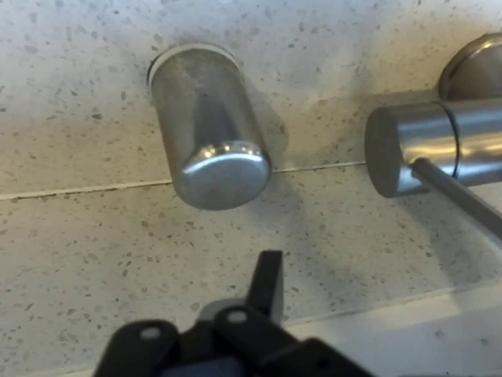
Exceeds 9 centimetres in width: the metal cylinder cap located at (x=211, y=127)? No
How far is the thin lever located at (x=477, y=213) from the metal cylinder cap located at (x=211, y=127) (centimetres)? 11.1 centimetres
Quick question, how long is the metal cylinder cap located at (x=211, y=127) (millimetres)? 79 millimetres
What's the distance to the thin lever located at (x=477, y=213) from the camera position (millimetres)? 185 millimetres
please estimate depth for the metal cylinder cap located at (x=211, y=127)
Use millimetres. 197 millimetres
